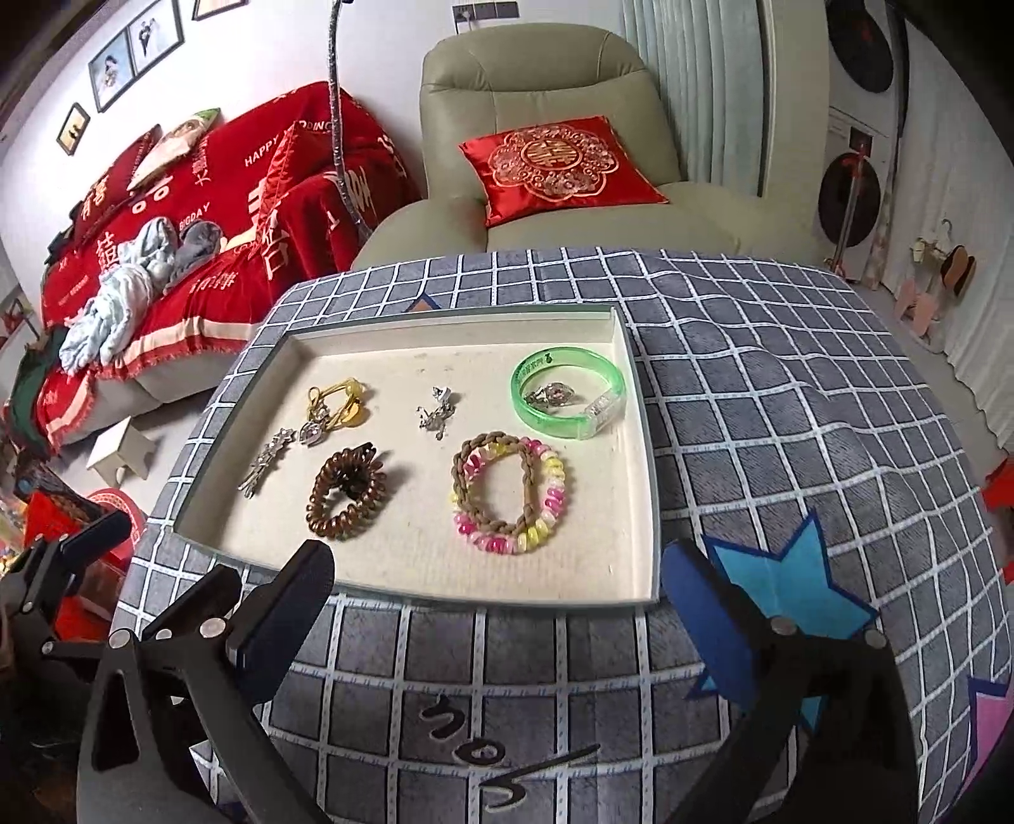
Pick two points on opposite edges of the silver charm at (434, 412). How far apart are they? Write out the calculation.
Real span ~ 3.2 cm
Edge pixels: (426, 431), (445, 387)
Span in pixels = sqrt((445 - 426)**2 + (431 - 387)**2) = 48 px
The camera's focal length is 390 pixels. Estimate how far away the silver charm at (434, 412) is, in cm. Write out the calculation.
Distance from the camera = focal length * real span / span in pixels = 390 * 3.2 / 48 = 26.0 cm
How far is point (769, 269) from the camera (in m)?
0.351
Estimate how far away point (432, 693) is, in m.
0.154
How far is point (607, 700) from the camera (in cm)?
14.1
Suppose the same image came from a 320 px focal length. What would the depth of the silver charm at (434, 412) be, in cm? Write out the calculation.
Distance from the camera = focal length * real span / span in pixels = 320 * 3.2 / 48 = 21.3 cm
